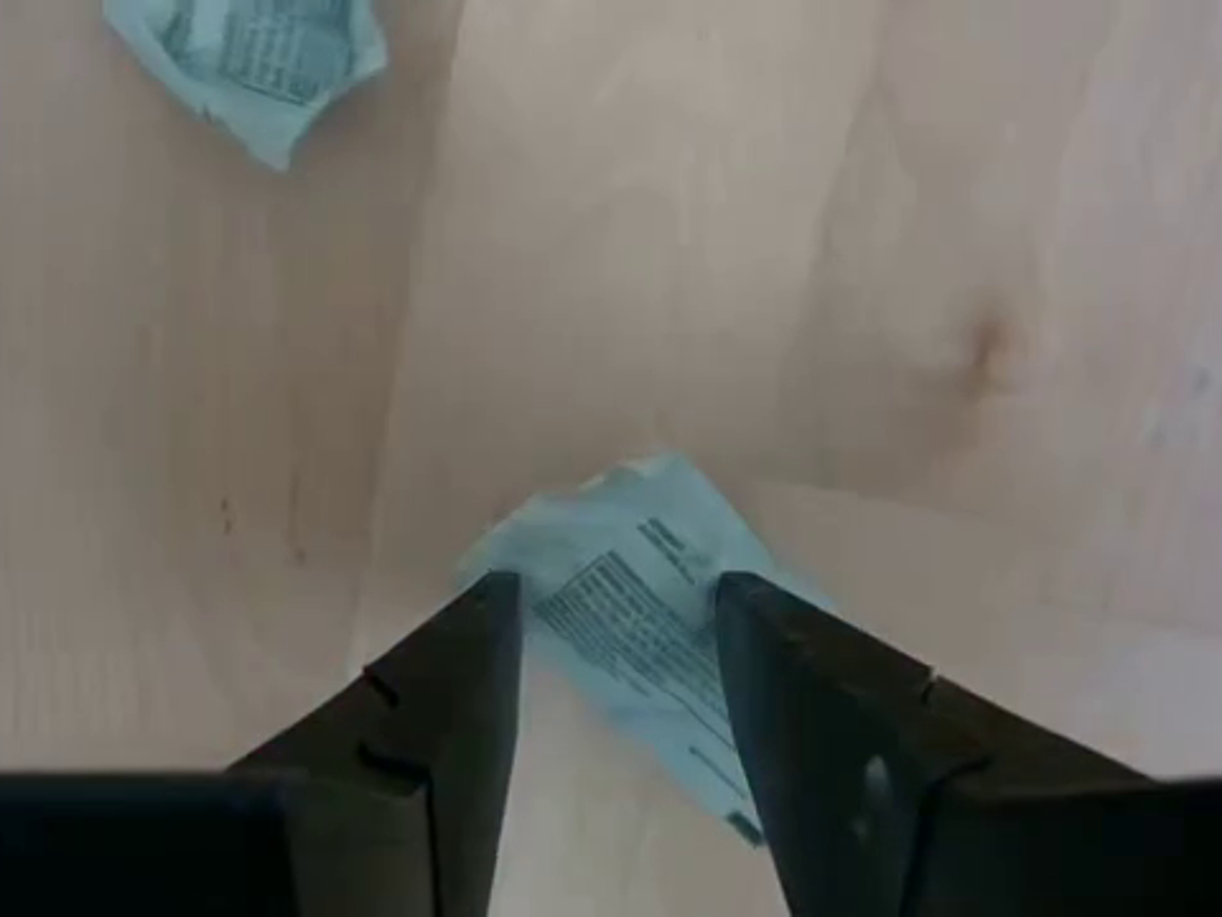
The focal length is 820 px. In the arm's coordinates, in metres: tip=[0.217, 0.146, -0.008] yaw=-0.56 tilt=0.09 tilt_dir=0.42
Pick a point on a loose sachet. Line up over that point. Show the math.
Loose sachet: at (647, 612)
Going straight down, the gripper lands at: (616, 603)
Gap right in the picture ≈ 0.003 m
Gap up in the picture ≈ -0.001 m
Picture right, in the arm's axes = (cos(yaw), sin(yaw)) = (cos(-0.56), sin(-0.56)) = (0.847, -0.531)
Picture up, in the arm's axes = (-sin(yaw), cos(yaw)) = (0.531, 0.847)
Move = gap right · picture right + gap up · picture up = 0.003 · (0.847, -0.531) + (-0.001) · (0.531, 0.847) = (0.002, -0.002) m
New position = tip + move = (0.217, 0.146) + (0.002, -0.002) = (0.219, 0.144) m
Length of the move = √(0.002² + (-0.002)²) = 0.003 m
Lined up already (within 0.02 m)? 0.003 < 0.02, so yes
